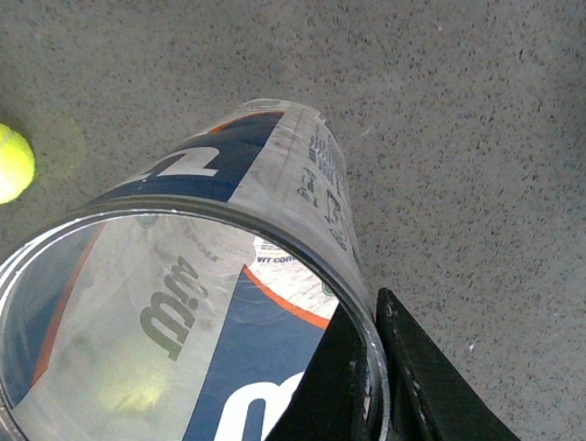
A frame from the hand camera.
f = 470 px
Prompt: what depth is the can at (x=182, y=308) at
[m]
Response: The depth is 0.137 metres.

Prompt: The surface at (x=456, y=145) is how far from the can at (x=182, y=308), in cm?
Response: It comes to 24.3 centimetres.

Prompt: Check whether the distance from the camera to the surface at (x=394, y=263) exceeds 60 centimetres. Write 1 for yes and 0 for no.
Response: 0

